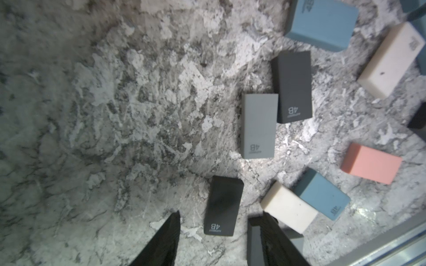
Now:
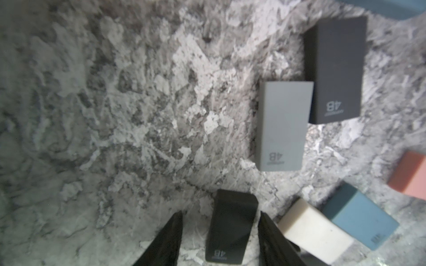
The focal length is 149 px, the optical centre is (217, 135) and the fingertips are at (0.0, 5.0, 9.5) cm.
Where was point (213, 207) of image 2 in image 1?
[209, 190]
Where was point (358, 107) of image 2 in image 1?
[311, 111]
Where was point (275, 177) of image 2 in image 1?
[256, 165]
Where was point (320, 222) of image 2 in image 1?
[291, 198]
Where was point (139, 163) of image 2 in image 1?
[152, 156]
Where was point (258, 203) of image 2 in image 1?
[244, 186]
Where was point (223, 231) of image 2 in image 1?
[218, 208]
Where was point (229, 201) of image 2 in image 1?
[222, 185]
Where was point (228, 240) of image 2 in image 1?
[222, 217]
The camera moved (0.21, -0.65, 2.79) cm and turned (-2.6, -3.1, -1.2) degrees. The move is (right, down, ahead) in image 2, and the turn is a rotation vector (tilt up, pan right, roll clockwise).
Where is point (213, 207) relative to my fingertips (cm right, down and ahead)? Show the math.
Match in image 1: (209, 190)
Lens distortion: small
With the camera's turn undone = (209, 190) rotated by (2.6, 3.1, 1.2) degrees = (216, 182)
Shift in y = 182 - 207 = -25 px
Pixels from centre = 182 - 135 = 47 px
Depth = (focal length * move down - pixels from centre * move ahead) / shift = (149 * (-0.65) - 47 * 2.79) / (-25) = (-96.85 - 131.13) / (-25) = -227.98 / (-25) = 9.1 cm
Right of the camera ≈ -0.3 cm
Down from the camera ≈ 4.1 cm
Offset = (right, down, depth) - fingertips = (-0.3, 4.1, 9.1) - (0.0, 5.0, 9.5) = (-0.3, -0.9, -0.4) cm
Would the fingertips close on that exact spot? maybe
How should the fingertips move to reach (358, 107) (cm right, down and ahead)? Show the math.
Match in image 1: (311, 111)
Lens distortion: small
With the camera's turn undone = (311, 111) rotated by (2.6, 3.1, 1.2) degrees = (324, 105)
Shift in x = 324 - 358 = -34 px
Pixels from centre = 324 - 217 = 107 px
Depth = (focal length * move right - pixels from centre * move ahead) / shift = (149 * 0.21 - 107 * 2.79) / (-34) = (31.29 - 298.53) / (-34) = -267.24 / (-34) = 7.9 cm
Right of the camera = (x - centre x) * depth / focal length = (358 - 217) * 7.9 / 149 = 7.5 cm
Down from the camera = (y - centre y) * depth / focal length = (107 - 135) * 7.9 / 149 = -1.5 cm
Offset = (right, down, depth) - fingertips = (7.5, -1.5, 7.9) - (0.0, 5.0, 9.5) = (7.5, -6.5, -1.6) cm
Would the fingertips close on that exact spot? no
